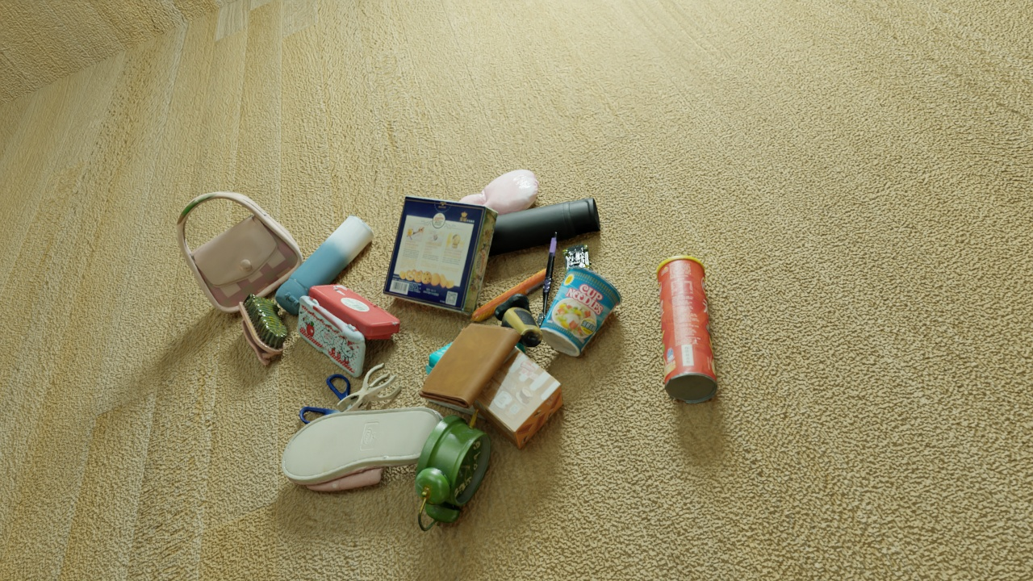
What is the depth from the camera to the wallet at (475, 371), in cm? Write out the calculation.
Edges: (497, 325), (441, 401)
Actual span across the view: about 13.1 cm
Span in the image = sqrt((497 - 441)^2 + (401 - 325)^2) = 94 px
Focal length: about 740 px
Distance = focal length * actual span / span in the image = 740 * 13.1 / 94 = 103.1 cm
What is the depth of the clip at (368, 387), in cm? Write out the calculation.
Edges: (338, 409), (384, 364)
Actual span across the view: about 10.3 cm
Span in the image = sqrt((384 - 338)^2 + (409 - 364)^2) = 64 px
Distance = focal length * actual span / span in the image = 740 * 10.3 / 64 = 119.1 cm
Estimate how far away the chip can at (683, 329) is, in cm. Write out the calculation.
Edges: (678, 256), (692, 403)
Actual span across the view: about 20.7 cm
Span in the image = sqrt((692 - 678)^2 + (403 - 256)^2) = 148 px
Distance = focal length * actual span / span in the image = 740 * 20.7 / 148 = 103.5 cm
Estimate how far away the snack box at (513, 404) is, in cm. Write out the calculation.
Edges: (545, 370), (495, 425)
Actual span across the view: about 10.4 cm
Span in the image = sqrt((545 - 495)^2 + (425 - 370)^2) = 74 px
Distance = focal length * actual span / span in the image = 740 * 10.4 / 74 = 104.0 cm
